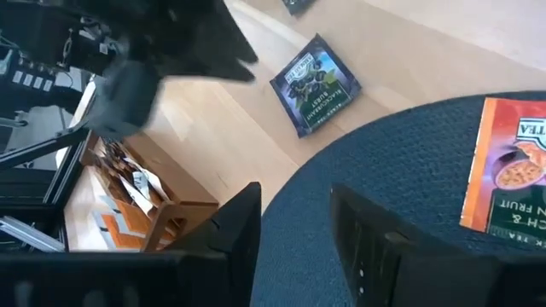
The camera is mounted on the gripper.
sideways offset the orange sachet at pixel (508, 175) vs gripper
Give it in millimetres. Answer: 118 right
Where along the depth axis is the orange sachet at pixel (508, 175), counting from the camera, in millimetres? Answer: 150
